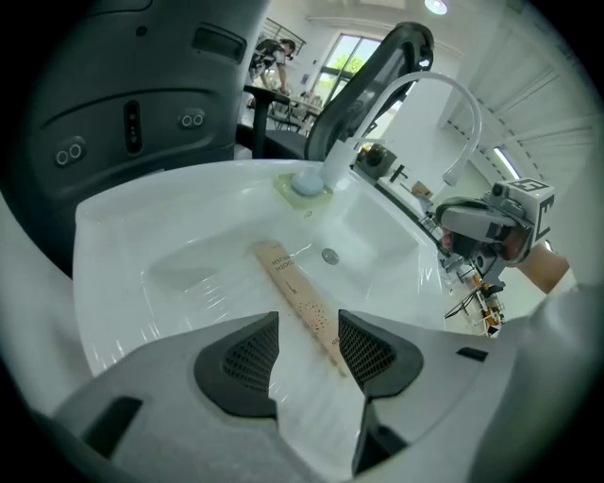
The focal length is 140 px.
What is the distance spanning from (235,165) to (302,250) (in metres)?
0.249

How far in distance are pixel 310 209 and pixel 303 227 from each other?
0.049m

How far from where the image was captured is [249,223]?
0.191m

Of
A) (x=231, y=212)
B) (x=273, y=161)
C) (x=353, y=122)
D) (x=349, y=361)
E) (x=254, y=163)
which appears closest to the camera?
(x=349, y=361)

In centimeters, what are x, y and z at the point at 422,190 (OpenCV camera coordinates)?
(324.2, -144.1, 321.2)

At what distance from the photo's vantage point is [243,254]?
197mm

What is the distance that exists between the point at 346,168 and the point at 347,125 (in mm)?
315

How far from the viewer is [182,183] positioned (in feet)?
0.477

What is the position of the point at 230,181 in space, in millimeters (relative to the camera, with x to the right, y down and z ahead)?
(-114, -91, 191)

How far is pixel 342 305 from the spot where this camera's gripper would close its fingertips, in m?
0.246

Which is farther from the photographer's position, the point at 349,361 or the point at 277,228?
the point at 277,228

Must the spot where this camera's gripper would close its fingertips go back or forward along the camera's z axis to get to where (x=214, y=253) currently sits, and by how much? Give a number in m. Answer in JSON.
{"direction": "forward", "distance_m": 0.045}

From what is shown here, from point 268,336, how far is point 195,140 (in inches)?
15.05

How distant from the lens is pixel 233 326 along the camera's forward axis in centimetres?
7.7

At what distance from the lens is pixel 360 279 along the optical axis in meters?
0.393

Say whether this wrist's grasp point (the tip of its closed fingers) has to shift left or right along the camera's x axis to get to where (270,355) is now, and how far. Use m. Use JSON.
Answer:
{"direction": "left", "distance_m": 0.037}

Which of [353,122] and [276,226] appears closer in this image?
[276,226]

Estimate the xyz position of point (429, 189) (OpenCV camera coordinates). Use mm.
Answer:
(3412, -1450, 3077)

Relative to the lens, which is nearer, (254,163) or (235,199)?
(235,199)

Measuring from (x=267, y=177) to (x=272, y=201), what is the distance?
0.166 feet

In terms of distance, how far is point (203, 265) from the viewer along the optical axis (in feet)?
0.474

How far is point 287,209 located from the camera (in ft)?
0.800

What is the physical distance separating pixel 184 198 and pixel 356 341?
0.229 m

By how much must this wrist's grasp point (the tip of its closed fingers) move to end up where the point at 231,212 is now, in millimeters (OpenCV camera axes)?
(-108, -92, 67)

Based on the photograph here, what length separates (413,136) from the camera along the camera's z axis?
268.0cm

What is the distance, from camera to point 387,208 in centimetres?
44.4

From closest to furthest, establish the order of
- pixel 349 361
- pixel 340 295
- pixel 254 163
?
1. pixel 349 361
2. pixel 254 163
3. pixel 340 295
